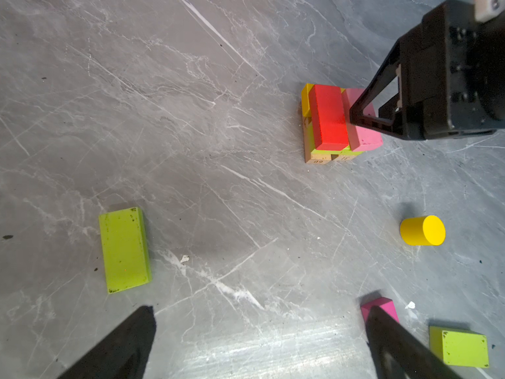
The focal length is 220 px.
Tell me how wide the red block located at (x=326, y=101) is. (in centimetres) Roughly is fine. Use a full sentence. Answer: The red block located at (x=326, y=101) has a width of 3 centimetres.
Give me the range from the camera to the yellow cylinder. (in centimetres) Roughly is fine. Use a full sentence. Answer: The distance from the camera to the yellow cylinder comes out to 23 centimetres.
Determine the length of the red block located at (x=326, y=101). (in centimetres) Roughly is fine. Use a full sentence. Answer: A ruler laid along the red block located at (x=326, y=101) would read about 6 centimetres.
